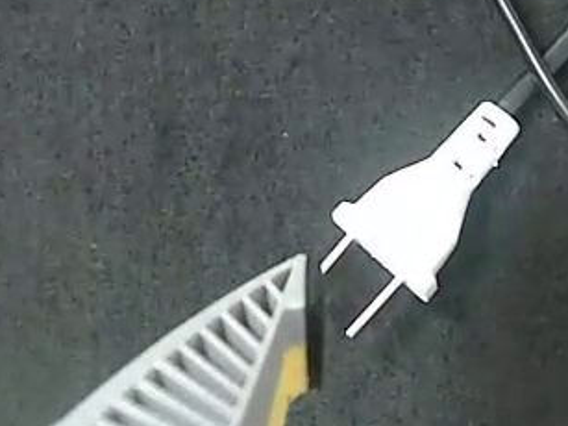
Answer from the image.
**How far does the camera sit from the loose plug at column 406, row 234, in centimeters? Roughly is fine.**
16 cm

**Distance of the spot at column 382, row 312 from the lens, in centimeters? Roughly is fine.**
17 cm

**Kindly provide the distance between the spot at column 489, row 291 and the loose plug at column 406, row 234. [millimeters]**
22 mm

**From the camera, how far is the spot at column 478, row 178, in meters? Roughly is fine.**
0.16 m

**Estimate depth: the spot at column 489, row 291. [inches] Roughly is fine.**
6 in

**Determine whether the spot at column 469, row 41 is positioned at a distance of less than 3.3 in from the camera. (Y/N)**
N

